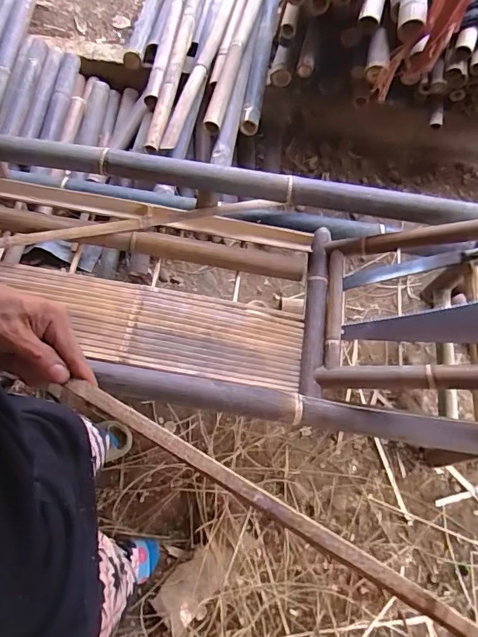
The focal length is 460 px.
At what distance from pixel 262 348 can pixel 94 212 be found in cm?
57.6

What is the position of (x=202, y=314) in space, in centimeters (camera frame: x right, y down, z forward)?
(-9.8, -1.3, 115.7)

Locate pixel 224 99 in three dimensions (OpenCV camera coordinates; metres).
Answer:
(-0.053, -0.700, 1.440)

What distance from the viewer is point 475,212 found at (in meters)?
1.171

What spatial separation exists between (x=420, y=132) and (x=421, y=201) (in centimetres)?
75.0

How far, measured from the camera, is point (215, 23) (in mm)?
1610

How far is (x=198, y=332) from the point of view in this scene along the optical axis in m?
1.140

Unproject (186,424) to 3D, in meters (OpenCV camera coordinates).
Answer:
(-0.161, 0.305, 1.352)

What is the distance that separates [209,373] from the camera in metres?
1.104

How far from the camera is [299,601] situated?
1233 mm

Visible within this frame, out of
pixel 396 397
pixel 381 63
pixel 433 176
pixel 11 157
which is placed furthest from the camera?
pixel 433 176

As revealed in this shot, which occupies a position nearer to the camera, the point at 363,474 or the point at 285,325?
the point at 285,325

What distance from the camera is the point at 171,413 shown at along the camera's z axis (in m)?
1.364

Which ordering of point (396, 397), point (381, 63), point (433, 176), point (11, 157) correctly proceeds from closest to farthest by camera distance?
point (11, 157) < point (381, 63) < point (396, 397) < point (433, 176)

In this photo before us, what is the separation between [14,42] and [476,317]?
1.609 metres

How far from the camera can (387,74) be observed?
49.60 inches

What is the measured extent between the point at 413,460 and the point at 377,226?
674 mm

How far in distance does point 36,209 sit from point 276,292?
0.796m

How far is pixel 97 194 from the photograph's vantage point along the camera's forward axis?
122.0 cm

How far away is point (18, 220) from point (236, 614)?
1144 mm

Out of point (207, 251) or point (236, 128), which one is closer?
point (207, 251)

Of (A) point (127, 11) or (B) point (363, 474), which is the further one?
(A) point (127, 11)

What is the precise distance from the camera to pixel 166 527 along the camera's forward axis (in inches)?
49.44
